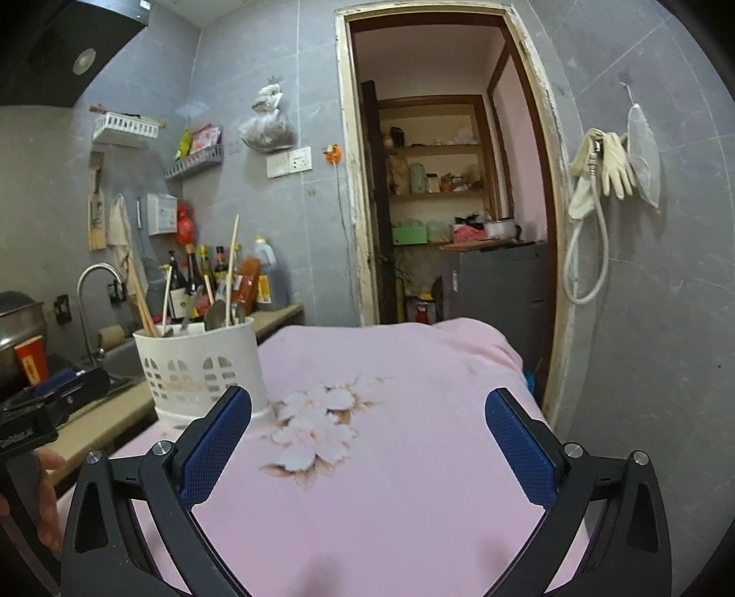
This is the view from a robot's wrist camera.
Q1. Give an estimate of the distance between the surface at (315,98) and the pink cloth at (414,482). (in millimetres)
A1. around 1087 millimetres

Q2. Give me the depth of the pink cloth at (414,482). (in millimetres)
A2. around 207 millimetres

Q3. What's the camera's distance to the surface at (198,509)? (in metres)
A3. around 0.168 metres

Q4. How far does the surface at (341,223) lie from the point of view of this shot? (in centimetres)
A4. around 89.4 centimetres

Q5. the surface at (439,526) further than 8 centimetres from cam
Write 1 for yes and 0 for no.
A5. 1

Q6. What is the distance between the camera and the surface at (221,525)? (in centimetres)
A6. around 15.5 centimetres

